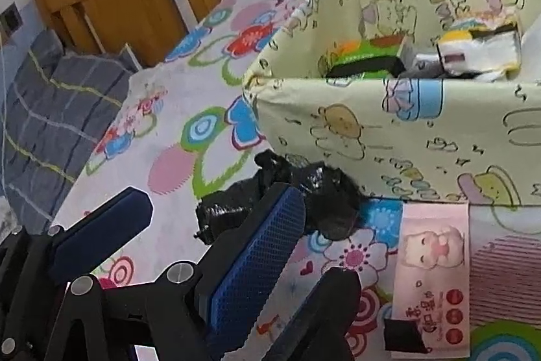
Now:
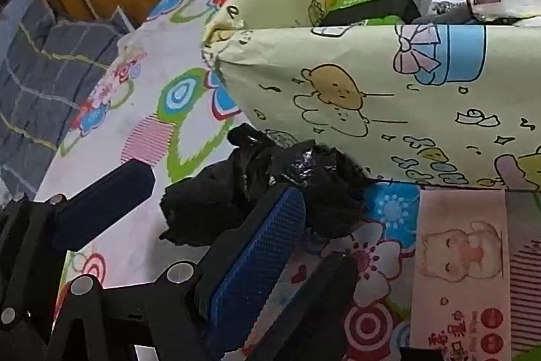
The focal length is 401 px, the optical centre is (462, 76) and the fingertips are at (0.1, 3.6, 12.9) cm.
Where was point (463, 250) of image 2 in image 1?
[434, 246]
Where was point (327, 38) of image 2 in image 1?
[337, 87]
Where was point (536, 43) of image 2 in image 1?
[478, 91]
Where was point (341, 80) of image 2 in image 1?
[346, 115]
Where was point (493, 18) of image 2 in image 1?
[459, 72]
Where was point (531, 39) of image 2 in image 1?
[474, 89]
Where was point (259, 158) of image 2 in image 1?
[280, 175]
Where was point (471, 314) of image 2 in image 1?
[439, 294]
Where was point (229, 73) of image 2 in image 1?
[263, 109]
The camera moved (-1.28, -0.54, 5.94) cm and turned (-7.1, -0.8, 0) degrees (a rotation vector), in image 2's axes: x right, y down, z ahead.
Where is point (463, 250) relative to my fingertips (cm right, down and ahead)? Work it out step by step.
Same point in image 1: (434, 246)
Lens distortion: noticeable, but triangulation still works here
Without the rotation = (434, 246) rotated by (7.1, 0.8, 0) degrees = (441, 190)
Disparity in y = 190 - 250 = -60 px
Pixels from centre = 190 - 76 = 114 px
Depth = (focal length * move down - pixels from centre * move ahead) / disparity = (401 * (-0.54) - 114 * 5.94) / (-60) = (-216.54 - 677.16) / (-60) = -893.7 / (-60) = 14.9 cm
Right of the camera: about 0.1 cm
Down from the camera: about 6.9 cm
From the fingertips = (right, down, depth) - fingertips = (0.1, 6.9, 14.9) - (0.1, 3.6, 12.9) = (0.0, 3.3, 2.0) cm
If I closed now, would that point be between the fingertips? no
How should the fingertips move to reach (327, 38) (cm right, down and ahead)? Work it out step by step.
Same point in image 1: (337, 87)
Lens distortion: too large to triangulate
Estimated depth: about 12.2 cm
Right of the camera: about -4.3 cm
Down from the camera: about -1.2 cm
From the fingertips = (right, down, depth) - fingertips = (-4.3, -1.2, 12.2) - (0.1, 3.6, 12.9) = (-4.4, -4.8, -0.7) cm
If I closed now, would that point be between the fingertips? no
